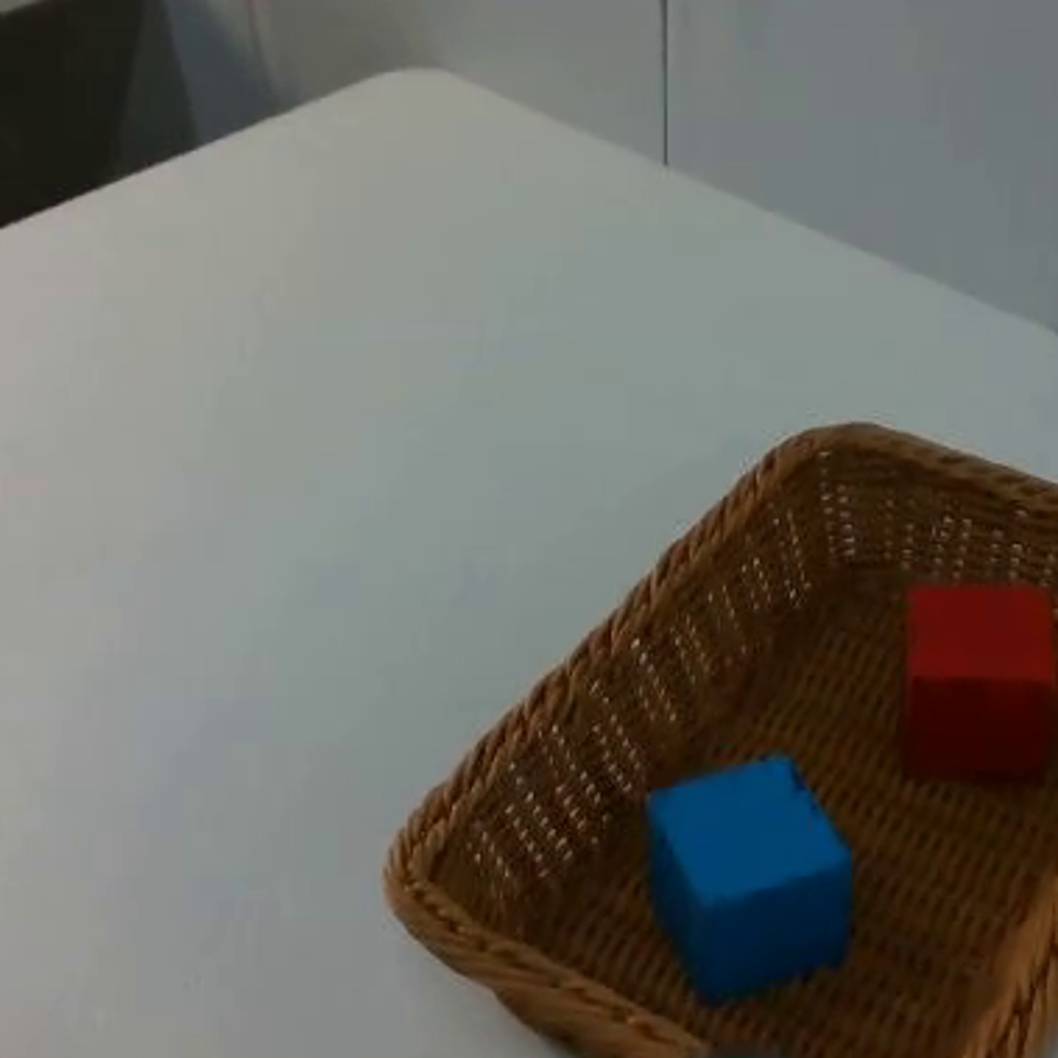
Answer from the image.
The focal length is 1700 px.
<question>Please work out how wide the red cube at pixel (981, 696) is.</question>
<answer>4.9 centimeters.</answer>
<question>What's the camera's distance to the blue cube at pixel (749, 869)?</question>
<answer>51.1 centimeters.</answer>
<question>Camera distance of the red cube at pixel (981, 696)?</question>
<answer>57.3 centimeters.</answer>
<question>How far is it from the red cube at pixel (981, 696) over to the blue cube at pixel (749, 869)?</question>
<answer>11.5 centimeters.</answer>
